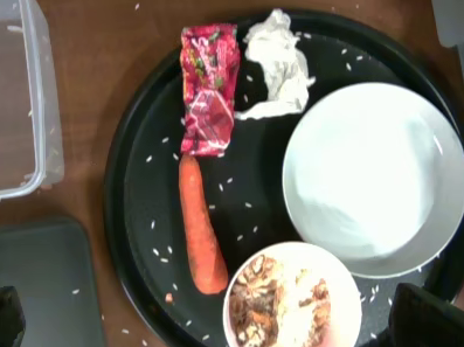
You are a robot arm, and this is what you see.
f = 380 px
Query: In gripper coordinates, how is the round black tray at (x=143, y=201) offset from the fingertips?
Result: 2.5 in to the left, 4.4 in down, 9.5 in forward
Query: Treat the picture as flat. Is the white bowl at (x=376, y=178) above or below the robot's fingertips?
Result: above
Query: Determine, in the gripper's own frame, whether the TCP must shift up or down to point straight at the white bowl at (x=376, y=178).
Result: down
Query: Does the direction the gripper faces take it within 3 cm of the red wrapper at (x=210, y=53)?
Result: yes
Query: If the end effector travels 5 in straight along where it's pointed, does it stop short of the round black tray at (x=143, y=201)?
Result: yes
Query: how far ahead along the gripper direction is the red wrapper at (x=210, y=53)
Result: approximately 11.8 in
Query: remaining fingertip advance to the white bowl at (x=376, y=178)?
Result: approximately 10.6 in
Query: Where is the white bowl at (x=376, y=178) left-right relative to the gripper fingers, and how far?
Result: 6.6 in to the right
